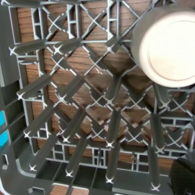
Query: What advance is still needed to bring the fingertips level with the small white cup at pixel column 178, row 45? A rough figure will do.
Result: ~7 cm.
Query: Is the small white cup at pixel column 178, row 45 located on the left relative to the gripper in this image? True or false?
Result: False.
